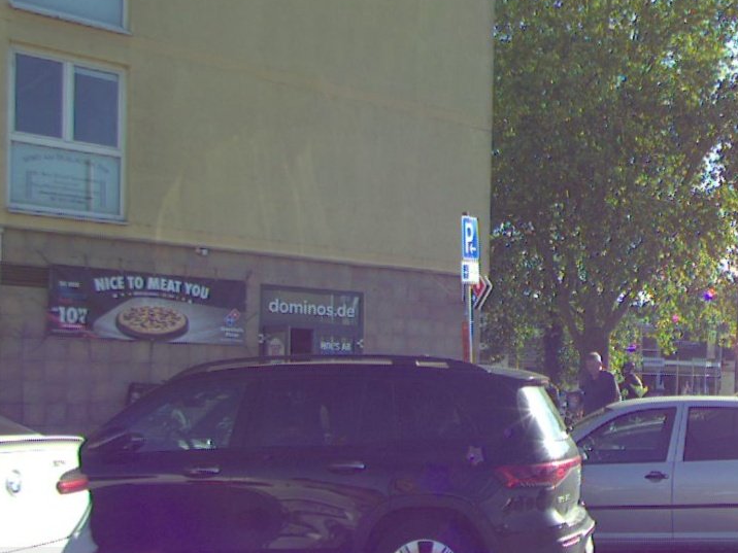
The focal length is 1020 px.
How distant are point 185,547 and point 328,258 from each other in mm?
11737

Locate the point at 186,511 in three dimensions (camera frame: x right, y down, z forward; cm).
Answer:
(-116, 147, 678)

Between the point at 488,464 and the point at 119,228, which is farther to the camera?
the point at 119,228

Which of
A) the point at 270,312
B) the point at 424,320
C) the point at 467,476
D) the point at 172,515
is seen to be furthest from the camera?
the point at 424,320

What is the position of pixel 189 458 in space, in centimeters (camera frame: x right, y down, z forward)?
(-109, 109, 650)

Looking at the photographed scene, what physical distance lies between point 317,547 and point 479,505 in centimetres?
101

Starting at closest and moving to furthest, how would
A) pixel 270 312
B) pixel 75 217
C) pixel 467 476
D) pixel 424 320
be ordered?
pixel 467 476, pixel 75 217, pixel 270 312, pixel 424 320

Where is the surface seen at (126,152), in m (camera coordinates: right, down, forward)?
(-3.49, -1.70, 16.22)

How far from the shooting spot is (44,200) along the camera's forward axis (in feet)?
51.4

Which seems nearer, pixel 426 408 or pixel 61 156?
pixel 426 408

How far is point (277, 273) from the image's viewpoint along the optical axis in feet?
57.1

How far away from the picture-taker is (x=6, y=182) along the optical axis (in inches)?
605

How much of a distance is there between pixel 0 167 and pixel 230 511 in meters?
9.88

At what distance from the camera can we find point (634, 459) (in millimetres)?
8157

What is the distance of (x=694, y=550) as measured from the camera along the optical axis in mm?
8768

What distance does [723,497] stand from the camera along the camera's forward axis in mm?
7876

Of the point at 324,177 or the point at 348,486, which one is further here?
the point at 324,177

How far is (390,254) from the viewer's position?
1844cm

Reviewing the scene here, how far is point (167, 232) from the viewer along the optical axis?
1640 cm

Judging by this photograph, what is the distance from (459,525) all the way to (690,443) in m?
3.21

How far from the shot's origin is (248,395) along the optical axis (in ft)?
21.7

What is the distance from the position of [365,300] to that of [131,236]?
4060 millimetres

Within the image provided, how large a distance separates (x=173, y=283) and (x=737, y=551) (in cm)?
1023
